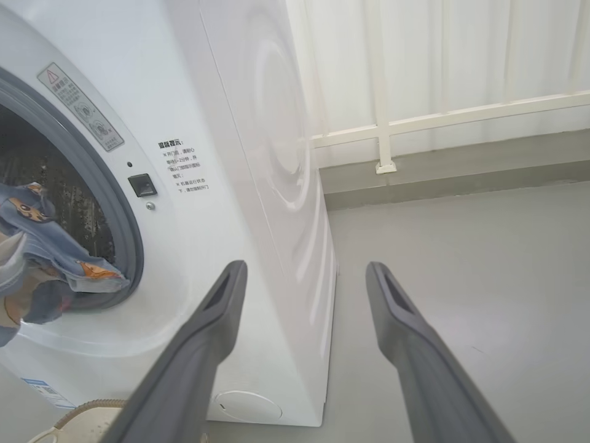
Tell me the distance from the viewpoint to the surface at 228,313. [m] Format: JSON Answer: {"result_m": 0.084}
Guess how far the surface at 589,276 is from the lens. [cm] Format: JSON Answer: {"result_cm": 62.5}
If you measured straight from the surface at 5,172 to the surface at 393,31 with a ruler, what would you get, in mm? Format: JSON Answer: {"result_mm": 1091}
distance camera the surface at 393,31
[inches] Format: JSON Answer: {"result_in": 39.9}
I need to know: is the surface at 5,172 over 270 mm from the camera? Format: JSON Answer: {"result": true}
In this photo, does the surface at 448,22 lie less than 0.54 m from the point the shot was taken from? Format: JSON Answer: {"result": false}
